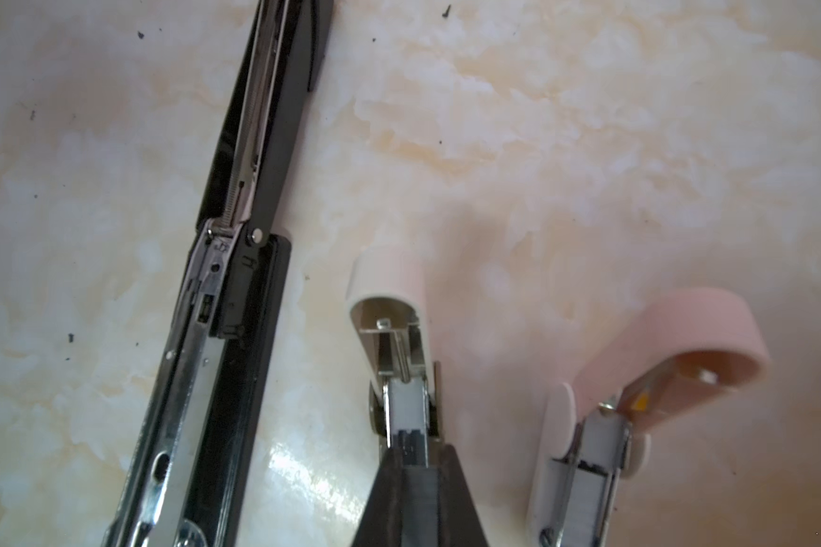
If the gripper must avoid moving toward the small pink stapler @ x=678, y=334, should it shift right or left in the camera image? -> Left
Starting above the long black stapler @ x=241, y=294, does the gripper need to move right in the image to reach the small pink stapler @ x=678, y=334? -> Yes
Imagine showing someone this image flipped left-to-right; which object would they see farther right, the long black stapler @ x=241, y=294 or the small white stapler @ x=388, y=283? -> The long black stapler
